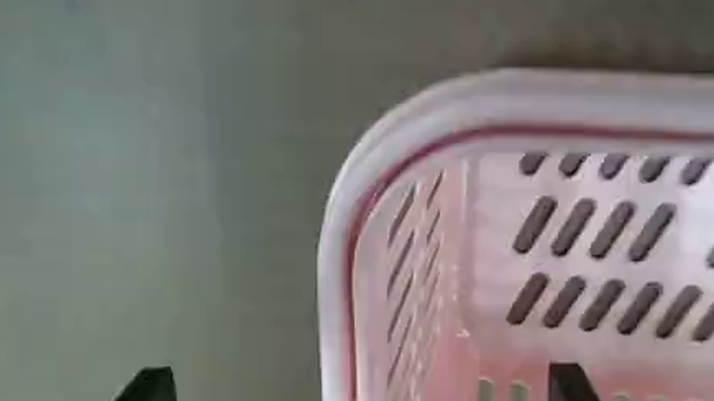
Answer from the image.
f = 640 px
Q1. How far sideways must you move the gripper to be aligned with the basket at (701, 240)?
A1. Right: 148 millimetres.

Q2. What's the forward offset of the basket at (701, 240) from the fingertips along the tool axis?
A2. 140 millimetres.

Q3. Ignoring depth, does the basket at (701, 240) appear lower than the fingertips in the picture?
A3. No.

